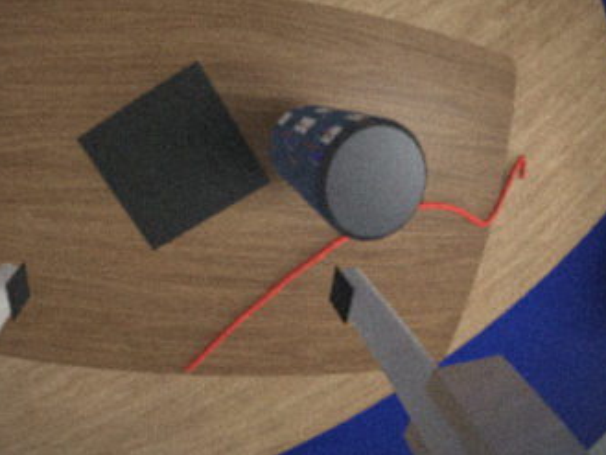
<question>Depth to the tile seen at (x=174, y=157), please. (in metres) Round it.</question>
<answer>0.28 meters</answer>
<question>Compute the depth of the can seen at (x=350, y=168) in camera coordinates. (in metres) Round it.</question>
<answer>0.20 meters</answer>
<question>Estimate depth: the surface at (x=389, y=157). (in metres) Round it.</question>
<answer>0.20 meters</answer>
<question>In the actual world, the can seen at (x=350, y=168) is how far from the tile seen at (x=174, y=157) (metres)? Round it.</question>
<answer>0.15 meters</answer>
<question>Looking at this photo, what's the depth of the surface at (x=280, y=290) (metres)? Round it.</question>
<answer>0.35 meters</answer>
